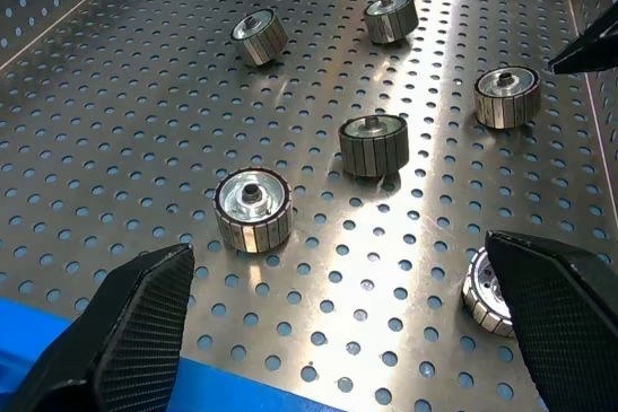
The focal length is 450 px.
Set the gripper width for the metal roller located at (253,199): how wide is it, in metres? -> About 0.036m across.
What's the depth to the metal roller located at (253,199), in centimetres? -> It's roughly 21.0cm from the lens.
